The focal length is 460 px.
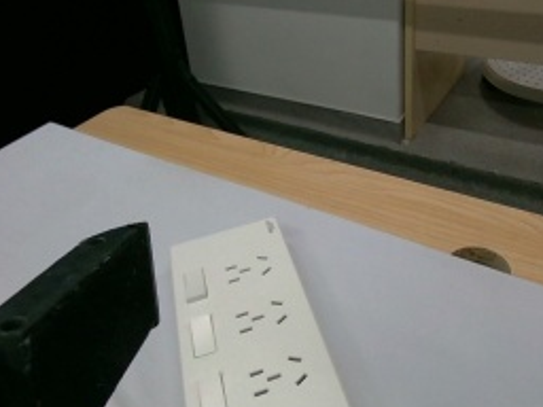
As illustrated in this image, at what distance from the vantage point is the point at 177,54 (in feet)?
5.10

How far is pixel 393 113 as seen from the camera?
1.55 metres

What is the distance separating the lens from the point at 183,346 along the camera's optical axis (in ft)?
0.95

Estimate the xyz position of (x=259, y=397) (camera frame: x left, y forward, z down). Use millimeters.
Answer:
(6, 253, 106)

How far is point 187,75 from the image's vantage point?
5.219 feet

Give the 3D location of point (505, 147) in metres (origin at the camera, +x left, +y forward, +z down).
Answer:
(-0.780, 1.460, -0.188)

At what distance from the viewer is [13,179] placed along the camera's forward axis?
0.53 m

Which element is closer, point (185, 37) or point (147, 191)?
point (147, 191)

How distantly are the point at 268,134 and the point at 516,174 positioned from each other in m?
0.89

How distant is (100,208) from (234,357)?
0.817ft

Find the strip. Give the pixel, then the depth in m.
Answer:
(257, 365), 0.268 m

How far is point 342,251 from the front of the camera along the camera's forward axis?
0.36 m

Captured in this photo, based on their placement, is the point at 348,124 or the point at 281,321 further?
the point at 348,124

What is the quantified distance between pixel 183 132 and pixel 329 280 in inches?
13.20

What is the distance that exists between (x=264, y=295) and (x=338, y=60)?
4.491 feet

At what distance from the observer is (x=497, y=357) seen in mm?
267

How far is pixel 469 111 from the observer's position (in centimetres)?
166.3

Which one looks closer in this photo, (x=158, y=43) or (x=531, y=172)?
(x=531, y=172)
